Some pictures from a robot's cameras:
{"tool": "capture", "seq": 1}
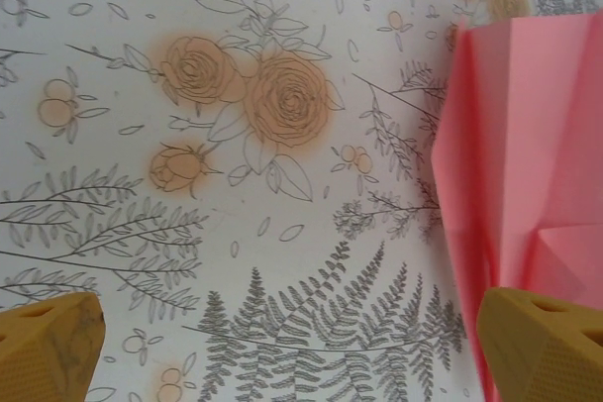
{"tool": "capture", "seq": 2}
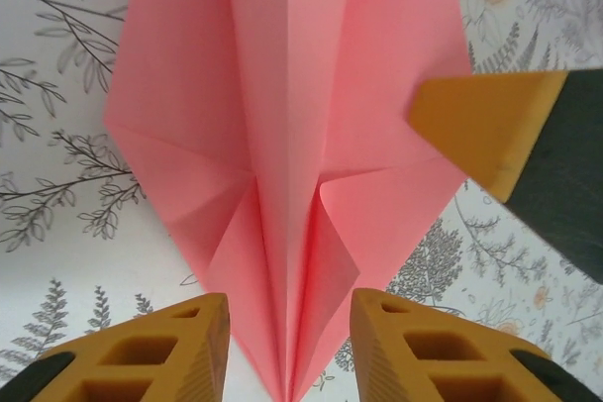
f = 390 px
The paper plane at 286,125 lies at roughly 104 mm from the camera.
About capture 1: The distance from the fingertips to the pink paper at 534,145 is 153 mm.
